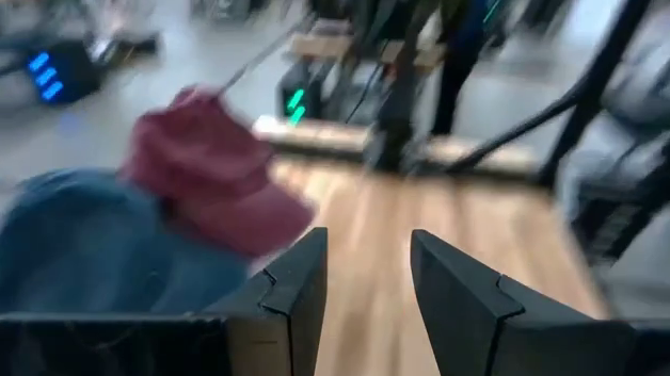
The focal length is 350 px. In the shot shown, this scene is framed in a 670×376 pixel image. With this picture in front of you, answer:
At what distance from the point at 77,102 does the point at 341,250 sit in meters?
3.190

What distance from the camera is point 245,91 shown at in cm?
305.7

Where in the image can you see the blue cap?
[93, 251]

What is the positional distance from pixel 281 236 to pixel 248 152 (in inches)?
4.36

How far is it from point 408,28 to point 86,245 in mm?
385

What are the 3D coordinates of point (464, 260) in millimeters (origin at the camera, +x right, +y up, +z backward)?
(31, -17, -81)

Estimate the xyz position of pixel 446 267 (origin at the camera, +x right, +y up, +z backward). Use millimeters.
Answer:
(25, -18, -78)

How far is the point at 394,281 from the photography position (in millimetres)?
572

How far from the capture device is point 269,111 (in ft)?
9.127

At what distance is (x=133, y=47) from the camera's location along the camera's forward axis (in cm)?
366.8

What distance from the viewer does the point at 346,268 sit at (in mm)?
590

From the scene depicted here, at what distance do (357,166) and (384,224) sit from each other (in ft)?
0.644

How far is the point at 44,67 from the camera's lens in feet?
9.009

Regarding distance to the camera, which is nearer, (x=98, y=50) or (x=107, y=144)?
(x=107, y=144)

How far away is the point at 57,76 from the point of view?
2822 mm

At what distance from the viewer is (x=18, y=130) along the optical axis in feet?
8.198

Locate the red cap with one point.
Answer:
(214, 177)

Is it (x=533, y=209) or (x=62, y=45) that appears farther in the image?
(x=62, y=45)

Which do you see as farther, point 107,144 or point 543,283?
point 107,144
